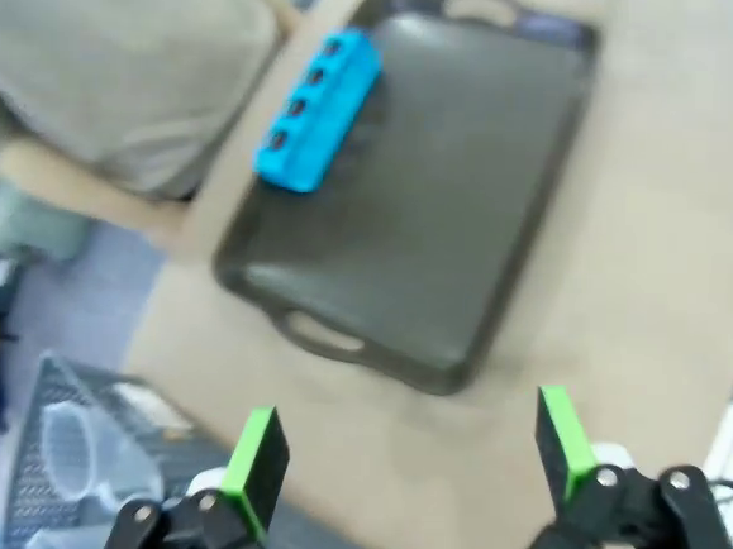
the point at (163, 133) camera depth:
53.4 centimetres.
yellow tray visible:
N.
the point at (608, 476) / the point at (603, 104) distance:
40.4 centimetres.
